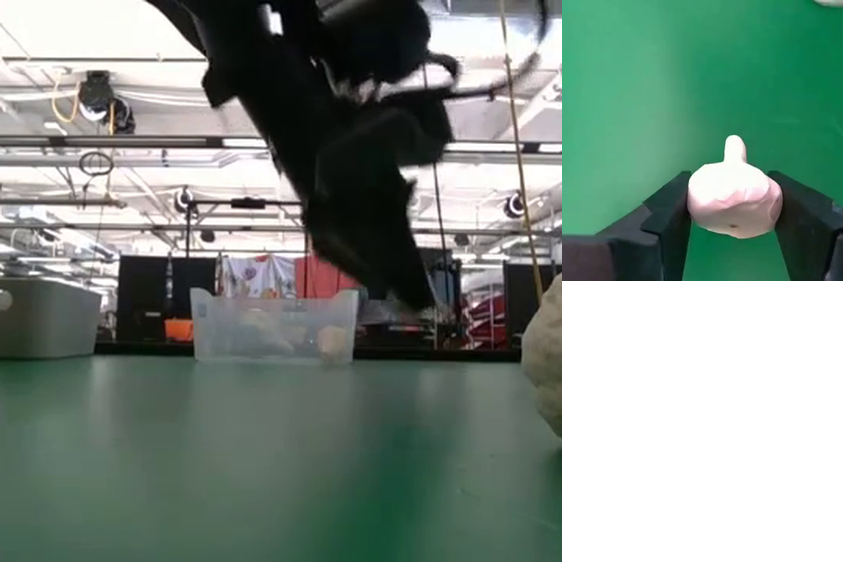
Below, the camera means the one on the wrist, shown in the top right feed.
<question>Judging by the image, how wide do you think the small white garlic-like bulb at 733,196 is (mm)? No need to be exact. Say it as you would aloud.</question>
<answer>Thirty-four millimetres.</answer>
